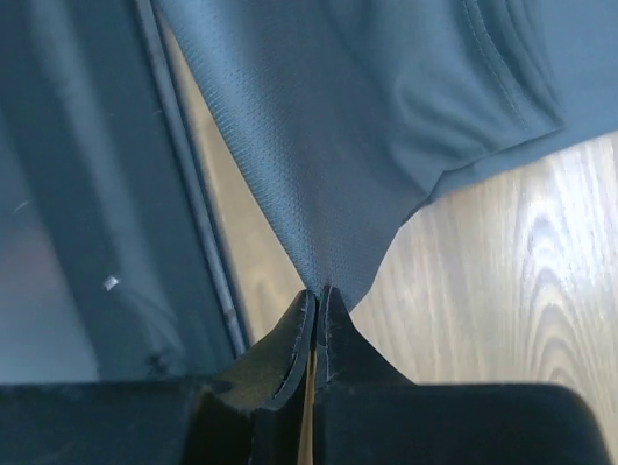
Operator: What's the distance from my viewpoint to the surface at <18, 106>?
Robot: Roughly 32.4 cm.
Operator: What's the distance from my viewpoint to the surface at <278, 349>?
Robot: Roughly 9.5 cm.
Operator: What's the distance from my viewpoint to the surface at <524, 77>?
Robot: Roughly 21.5 cm.
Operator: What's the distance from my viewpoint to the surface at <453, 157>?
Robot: Roughly 23.6 cm.
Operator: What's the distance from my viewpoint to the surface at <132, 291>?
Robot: Roughly 34.0 cm.
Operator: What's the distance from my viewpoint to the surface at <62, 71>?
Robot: Roughly 30.4 cm.
